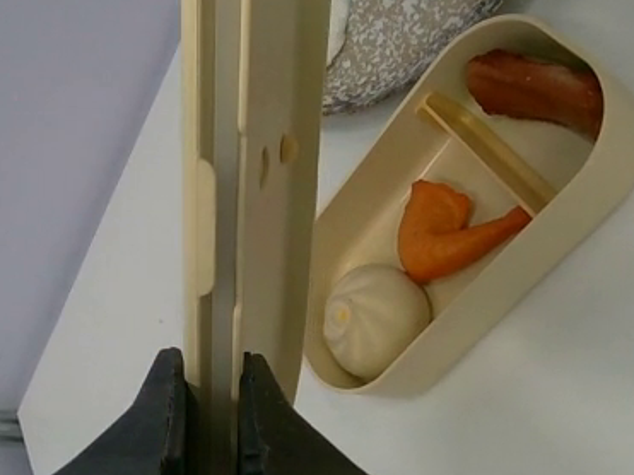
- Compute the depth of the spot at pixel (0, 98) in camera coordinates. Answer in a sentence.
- Its depth is about 576 millimeters.
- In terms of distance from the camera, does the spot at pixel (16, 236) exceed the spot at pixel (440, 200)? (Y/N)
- Y
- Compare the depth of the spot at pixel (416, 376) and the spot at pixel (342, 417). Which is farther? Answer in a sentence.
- The spot at pixel (342, 417) is the farther one.
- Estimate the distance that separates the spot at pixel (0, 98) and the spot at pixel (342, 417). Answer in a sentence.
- It's about 425 millimeters.
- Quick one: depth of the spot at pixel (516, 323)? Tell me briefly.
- About 313 millimeters from the camera.
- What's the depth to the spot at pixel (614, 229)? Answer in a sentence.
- I'd estimate 293 millimeters.
